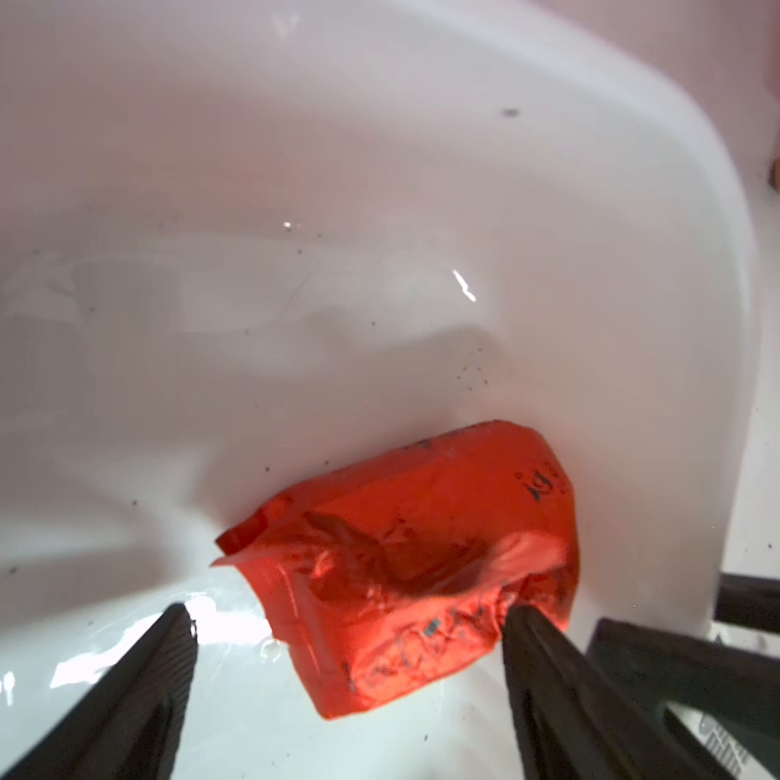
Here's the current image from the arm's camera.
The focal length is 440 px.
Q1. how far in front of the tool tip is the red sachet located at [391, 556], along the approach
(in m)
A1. 0.006m ahead.

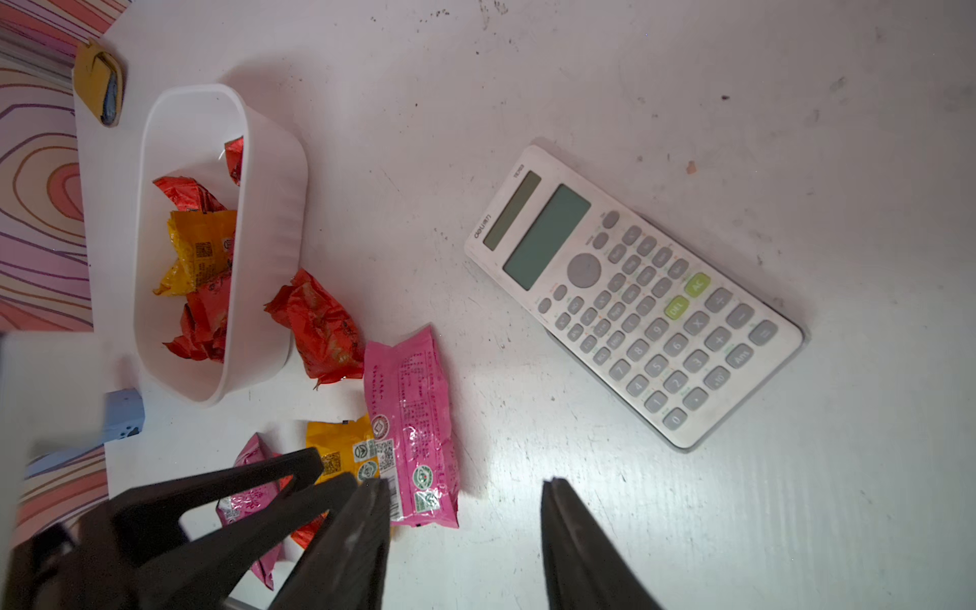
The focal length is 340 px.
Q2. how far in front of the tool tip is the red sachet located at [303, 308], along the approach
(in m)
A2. 0.179m ahead.

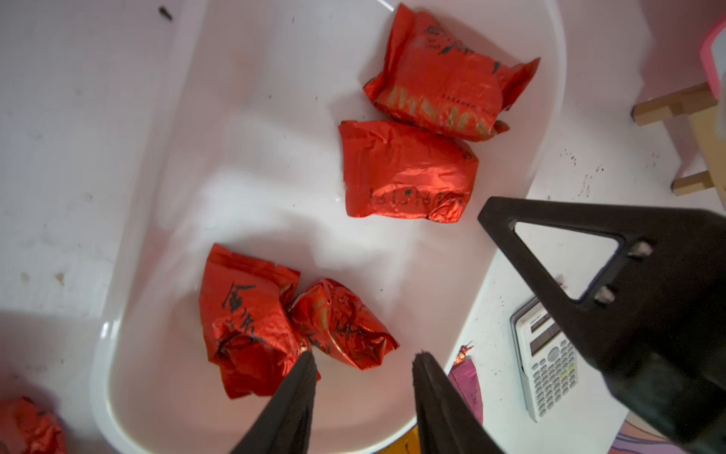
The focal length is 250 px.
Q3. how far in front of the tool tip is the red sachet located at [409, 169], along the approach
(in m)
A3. 0.079m ahead.

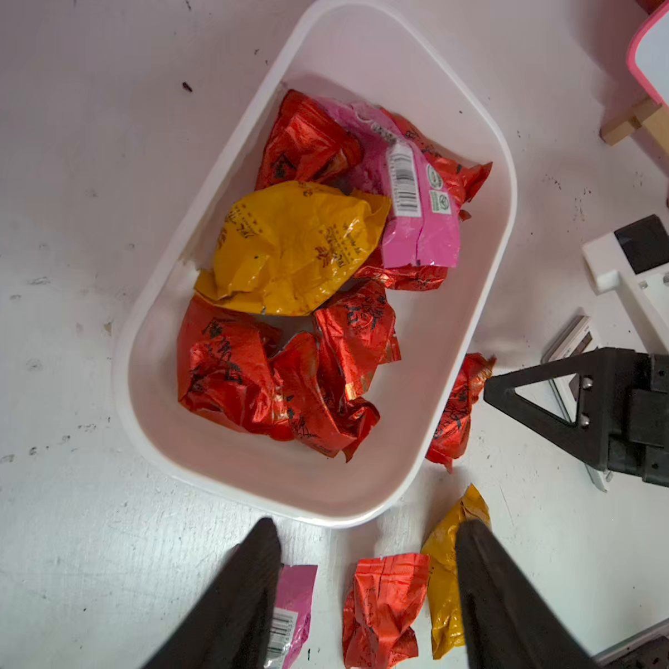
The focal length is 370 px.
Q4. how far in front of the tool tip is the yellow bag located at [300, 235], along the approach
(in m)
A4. 0.124m ahead.

